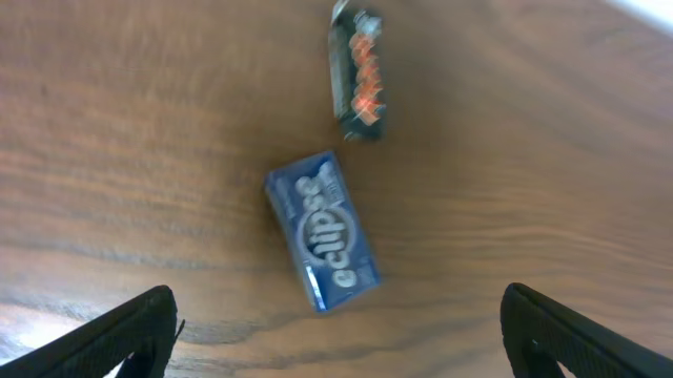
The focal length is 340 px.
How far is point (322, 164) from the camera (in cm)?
18.3
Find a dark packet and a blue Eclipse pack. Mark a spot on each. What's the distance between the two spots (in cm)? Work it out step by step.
Dark packet: pixel (358, 72), depth ~ 20.1 cm
Blue Eclipse pack: pixel (323, 233), depth ~ 17.7 cm
Gap across the image ~ 9.4 cm
Depth gap = 20.1 - 17.7 = 2.4 cm
Straight-line distance = sqrt(gap across the image**2 + depth gap**2) = sqrt(9.4**2 + 2.4**2) = 9.7 cm
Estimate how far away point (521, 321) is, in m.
0.086
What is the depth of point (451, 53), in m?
0.247
